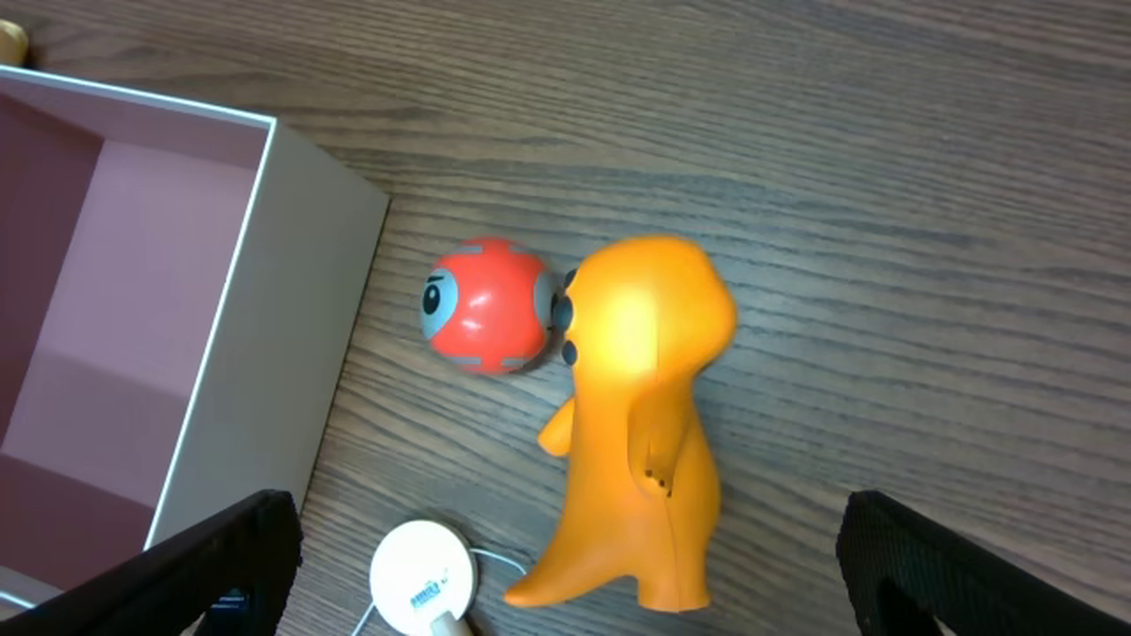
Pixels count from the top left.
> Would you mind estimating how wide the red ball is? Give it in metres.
Roughly 0.05 m
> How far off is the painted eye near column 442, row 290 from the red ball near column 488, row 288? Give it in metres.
Roughly 0.02 m
